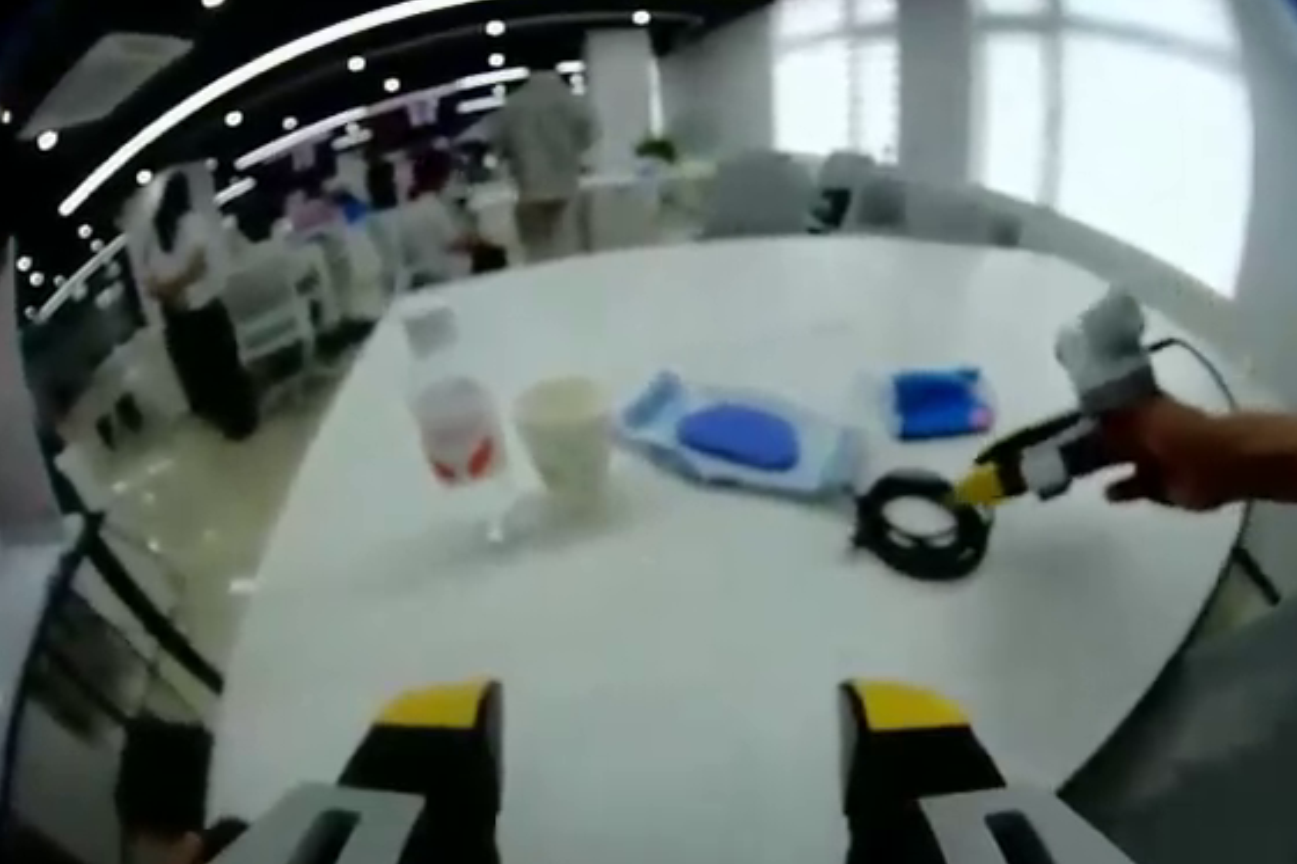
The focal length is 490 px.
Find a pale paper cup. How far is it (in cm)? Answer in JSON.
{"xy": [563, 415], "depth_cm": 32.4}
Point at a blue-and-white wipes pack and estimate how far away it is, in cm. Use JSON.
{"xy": [719, 436], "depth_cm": 41.5}
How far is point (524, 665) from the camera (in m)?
0.267
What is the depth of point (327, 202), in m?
2.307
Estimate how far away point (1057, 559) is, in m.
0.293
